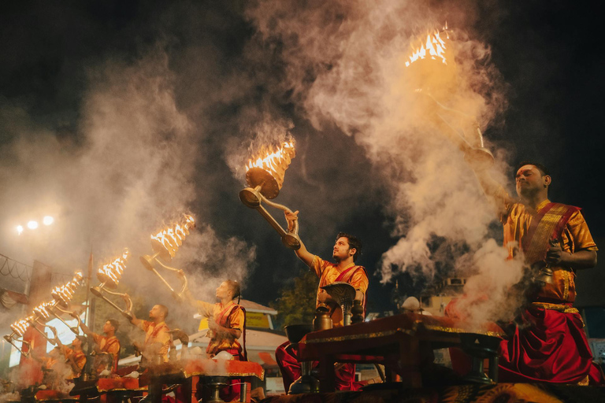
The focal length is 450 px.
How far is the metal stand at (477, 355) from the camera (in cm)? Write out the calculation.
Edges: (479, 333), (479, 383)
True size: about 32.7 cm
Apparent size = 383 - 333 = 50 px
Depth = focal length * true size / apparent size = 450 * 32.7 / 50 = 294.3 cm
